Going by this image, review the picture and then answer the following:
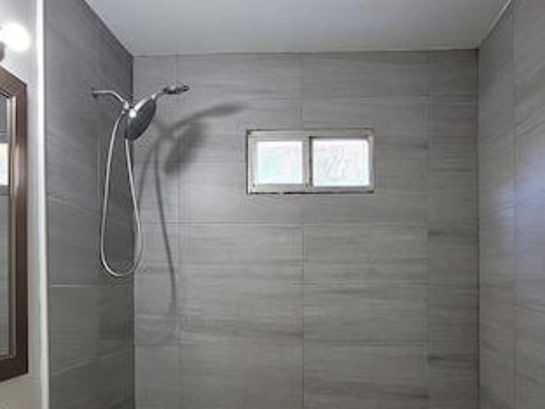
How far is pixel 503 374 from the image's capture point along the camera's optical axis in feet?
6.67

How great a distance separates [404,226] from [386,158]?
339mm

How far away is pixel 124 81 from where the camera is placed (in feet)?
8.68

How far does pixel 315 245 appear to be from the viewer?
8.17 feet

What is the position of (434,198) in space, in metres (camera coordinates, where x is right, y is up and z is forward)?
(0.78, 0.02, 2.48)

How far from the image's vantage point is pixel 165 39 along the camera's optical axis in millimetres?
2566

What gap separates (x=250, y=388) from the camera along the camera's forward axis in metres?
2.40

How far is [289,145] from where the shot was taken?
2.61 m

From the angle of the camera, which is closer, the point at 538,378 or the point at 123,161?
the point at 538,378

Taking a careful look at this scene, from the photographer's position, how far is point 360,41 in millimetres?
2519

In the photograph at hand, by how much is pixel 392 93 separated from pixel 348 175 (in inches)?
17.4

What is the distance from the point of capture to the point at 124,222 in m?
2.48

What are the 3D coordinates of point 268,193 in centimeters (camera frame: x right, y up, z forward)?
(-2, 4, 255)

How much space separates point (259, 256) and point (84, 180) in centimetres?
84

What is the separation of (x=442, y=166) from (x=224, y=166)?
3.46ft

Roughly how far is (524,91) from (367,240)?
91cm

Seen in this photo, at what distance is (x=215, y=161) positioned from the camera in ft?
8.51

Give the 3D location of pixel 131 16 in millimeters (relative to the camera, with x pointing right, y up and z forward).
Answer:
(-581, 764, 2373)

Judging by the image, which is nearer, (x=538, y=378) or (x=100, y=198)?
(x=538, y=378)

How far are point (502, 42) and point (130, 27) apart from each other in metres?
1.60

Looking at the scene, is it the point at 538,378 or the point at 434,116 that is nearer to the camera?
the point at 538,378
